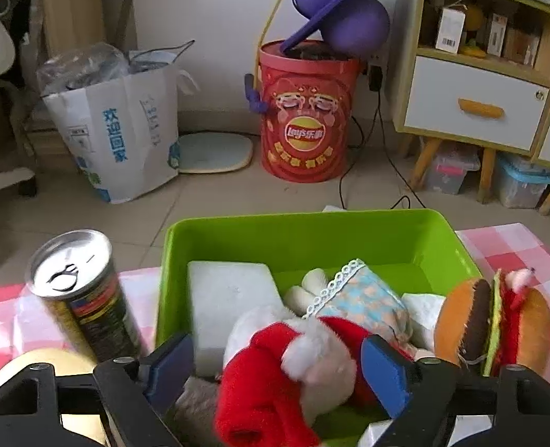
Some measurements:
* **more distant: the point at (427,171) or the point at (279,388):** the point at (427,171)
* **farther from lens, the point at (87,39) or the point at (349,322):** the point at (87,39)
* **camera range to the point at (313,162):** 104.1 cm
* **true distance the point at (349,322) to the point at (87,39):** 120.9 cm
